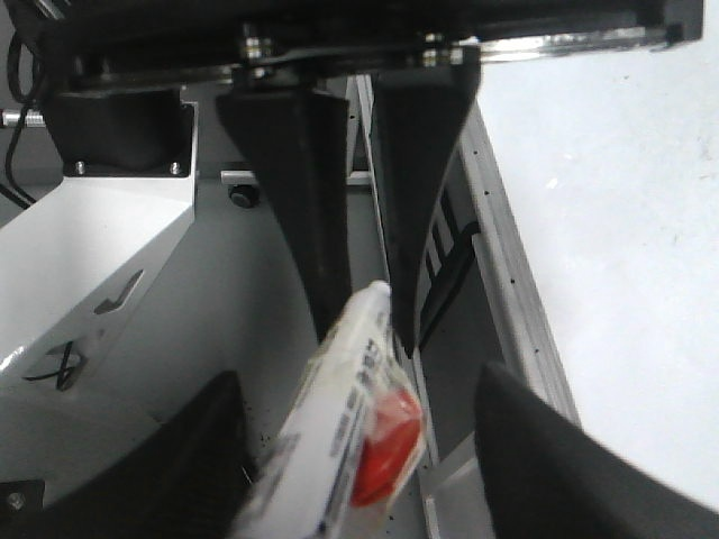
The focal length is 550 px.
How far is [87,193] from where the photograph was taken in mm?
421

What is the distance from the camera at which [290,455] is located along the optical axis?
0.279ft

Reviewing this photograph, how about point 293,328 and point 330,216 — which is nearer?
point 330,216

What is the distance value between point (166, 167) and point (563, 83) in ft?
0.964

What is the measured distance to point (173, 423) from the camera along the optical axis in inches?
3.47

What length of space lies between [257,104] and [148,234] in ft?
1.052

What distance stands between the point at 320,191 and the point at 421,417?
0.062 m

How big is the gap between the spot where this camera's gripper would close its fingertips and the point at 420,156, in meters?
0.064

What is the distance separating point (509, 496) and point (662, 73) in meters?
0.285

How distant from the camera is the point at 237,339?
3.971ft

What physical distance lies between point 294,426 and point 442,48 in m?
0.093

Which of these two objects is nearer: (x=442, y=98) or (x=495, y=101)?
(x=442, y=98)

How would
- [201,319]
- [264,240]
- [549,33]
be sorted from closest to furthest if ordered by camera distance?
[549,33]
[201,319]
[264,240]

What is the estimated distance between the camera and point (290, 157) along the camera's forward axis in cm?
13.7

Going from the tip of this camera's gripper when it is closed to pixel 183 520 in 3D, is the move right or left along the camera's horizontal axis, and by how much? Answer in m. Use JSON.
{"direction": "left", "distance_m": 0.025}

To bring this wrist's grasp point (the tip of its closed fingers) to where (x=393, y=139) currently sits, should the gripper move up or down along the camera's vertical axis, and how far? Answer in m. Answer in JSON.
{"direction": "up", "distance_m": 0.063}

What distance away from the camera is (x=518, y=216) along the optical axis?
323 mm

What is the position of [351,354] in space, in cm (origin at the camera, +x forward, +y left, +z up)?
(11.1, 0.3, -2.0)

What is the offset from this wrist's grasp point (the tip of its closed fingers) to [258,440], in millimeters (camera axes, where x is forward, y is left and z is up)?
(980, 209, -332)

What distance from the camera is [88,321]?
446 mm

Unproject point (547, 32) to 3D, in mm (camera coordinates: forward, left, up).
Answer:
(131, -43, 53)

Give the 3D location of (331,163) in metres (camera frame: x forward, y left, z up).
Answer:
(0.146, 0.008, 0.025)

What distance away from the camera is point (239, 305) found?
125.3 cm

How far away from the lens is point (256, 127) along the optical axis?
13.7 centimetres

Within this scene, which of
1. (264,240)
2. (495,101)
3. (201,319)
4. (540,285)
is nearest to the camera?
(540,285)
